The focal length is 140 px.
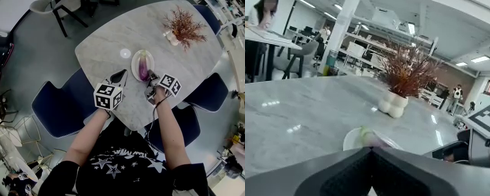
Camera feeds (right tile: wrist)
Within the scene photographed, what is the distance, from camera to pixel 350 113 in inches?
15.28

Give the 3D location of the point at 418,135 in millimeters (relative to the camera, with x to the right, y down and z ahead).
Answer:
(167, 125, 431)

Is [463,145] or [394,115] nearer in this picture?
[463,145]

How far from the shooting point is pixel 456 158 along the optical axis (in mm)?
172

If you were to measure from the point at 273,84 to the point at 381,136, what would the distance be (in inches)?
13.17

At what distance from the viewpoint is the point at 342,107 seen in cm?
40.6

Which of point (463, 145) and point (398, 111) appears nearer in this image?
point (463, 145)

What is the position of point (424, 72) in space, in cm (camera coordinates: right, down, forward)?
(18.7, -8.2, 41.9)

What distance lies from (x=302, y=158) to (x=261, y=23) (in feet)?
6.61

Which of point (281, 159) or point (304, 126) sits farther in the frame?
point (304, 126)

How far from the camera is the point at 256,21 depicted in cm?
127.6

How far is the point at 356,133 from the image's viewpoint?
28.8 centimetres

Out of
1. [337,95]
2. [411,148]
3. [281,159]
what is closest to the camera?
[281,159]

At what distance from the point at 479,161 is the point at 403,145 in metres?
0.21

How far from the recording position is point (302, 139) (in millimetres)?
225

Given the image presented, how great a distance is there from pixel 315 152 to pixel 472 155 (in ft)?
0.76

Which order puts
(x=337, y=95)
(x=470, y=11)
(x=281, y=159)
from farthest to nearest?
(x=470, y=11), (x=337, y=95), (x=281, y=159)

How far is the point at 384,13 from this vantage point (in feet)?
8.07

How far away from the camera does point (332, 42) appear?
115.32 inches

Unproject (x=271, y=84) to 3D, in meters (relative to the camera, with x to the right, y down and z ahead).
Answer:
(-0.270, -0.032, 0.337)

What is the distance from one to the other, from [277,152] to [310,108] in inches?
6.17

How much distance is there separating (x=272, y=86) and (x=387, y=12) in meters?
2.79

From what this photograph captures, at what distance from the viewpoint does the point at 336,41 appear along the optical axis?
2890 millimetres
